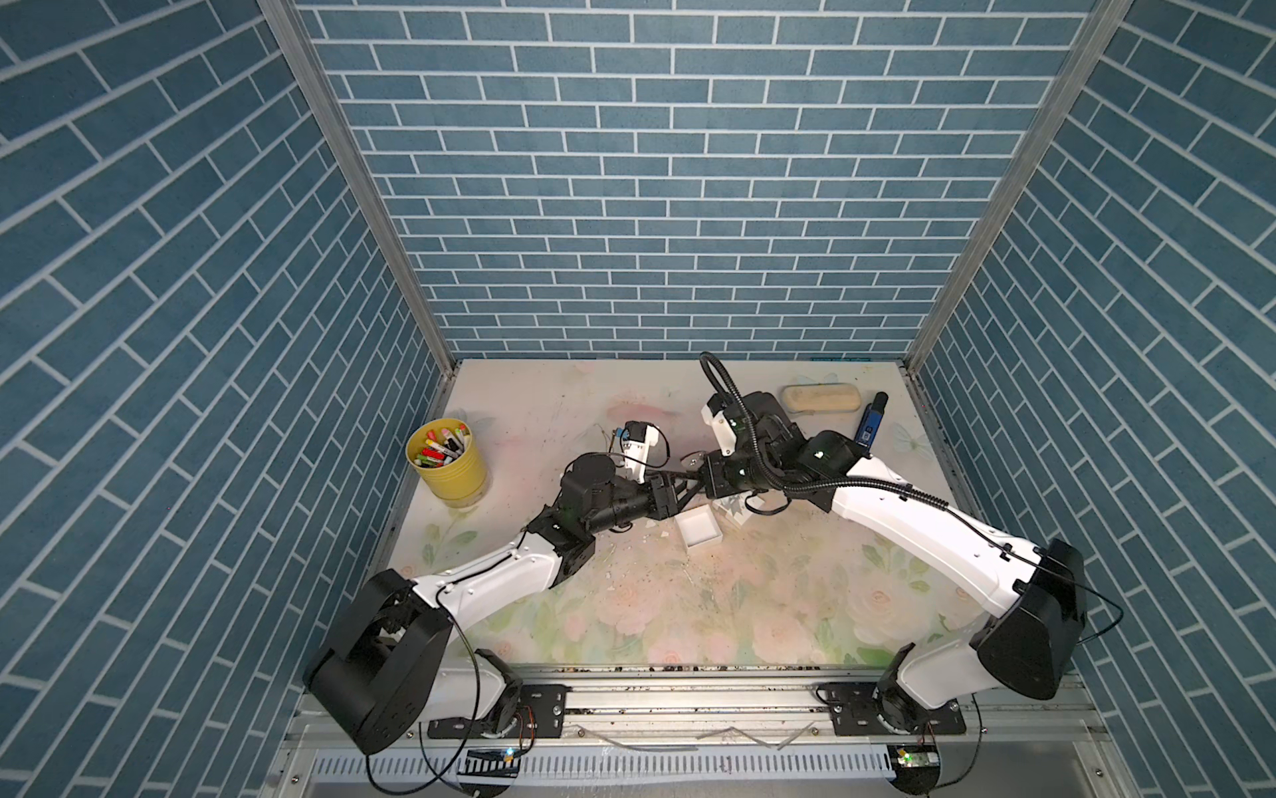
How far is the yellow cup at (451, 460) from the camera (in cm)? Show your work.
Real span: about 19.3 cm
Edges: (420, 420), (482, 501)
Span in pixels = sqrt((482 - 420)^2 + (501 - 420)^2) = 102 px
Focal length: about 490 px
Distance = focal length * real span / span in pixels = 490 * 19.3 / 102 = 92.7 cm
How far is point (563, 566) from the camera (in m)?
0.62
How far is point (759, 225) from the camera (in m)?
0.99
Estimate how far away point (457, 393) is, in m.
1.18
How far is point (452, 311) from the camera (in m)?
1.15
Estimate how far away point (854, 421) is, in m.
1.13
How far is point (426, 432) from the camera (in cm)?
92.1
